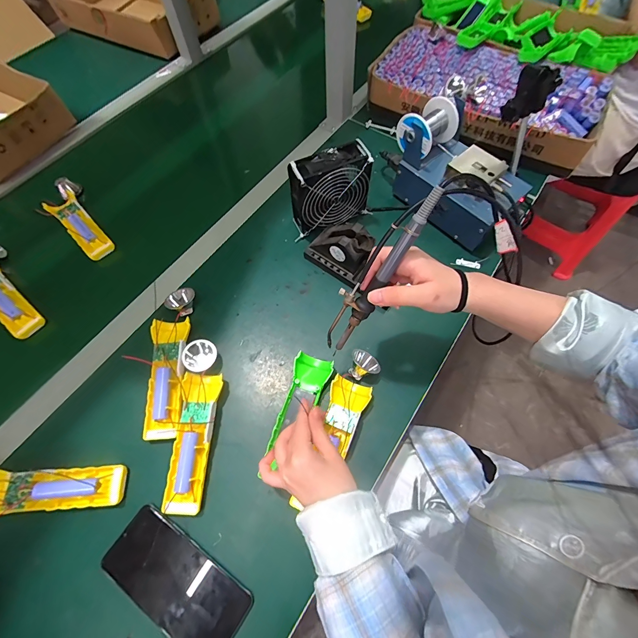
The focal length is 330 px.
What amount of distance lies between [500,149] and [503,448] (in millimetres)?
884

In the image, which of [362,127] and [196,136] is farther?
[196,136]

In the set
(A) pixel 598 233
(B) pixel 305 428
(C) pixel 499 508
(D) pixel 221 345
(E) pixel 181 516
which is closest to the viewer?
(C) pixel 499 508

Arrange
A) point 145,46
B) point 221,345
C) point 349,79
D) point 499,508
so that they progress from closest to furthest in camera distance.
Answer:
point 499,508, point 221,345, point 349,79, point 145,46

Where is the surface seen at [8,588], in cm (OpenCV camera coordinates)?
(-34.0, 29.5, 35.8)

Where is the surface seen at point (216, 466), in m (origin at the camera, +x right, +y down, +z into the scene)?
(-0.127, 0.182, 0.405)

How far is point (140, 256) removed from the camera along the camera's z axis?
1.168 m

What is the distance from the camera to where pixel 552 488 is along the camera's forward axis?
10.04 inches

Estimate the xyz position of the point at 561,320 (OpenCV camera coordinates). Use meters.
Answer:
(0.240, 0.002, 0.324)

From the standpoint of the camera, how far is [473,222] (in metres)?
0.495

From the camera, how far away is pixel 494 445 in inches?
41.27

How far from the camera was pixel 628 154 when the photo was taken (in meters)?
0.930

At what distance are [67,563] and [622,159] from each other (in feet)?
4.887

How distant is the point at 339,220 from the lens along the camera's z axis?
54.0cm

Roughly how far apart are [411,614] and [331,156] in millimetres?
523

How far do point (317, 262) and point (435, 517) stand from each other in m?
0.410

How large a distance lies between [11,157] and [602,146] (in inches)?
57.33

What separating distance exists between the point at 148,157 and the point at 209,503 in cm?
108.5

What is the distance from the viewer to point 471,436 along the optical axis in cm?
106.2

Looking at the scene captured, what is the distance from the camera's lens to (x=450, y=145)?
0.544 m

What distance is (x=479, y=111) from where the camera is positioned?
1.904 feet

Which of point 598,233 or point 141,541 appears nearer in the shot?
point 141,541

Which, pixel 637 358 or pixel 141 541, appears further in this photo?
pixel 141 541
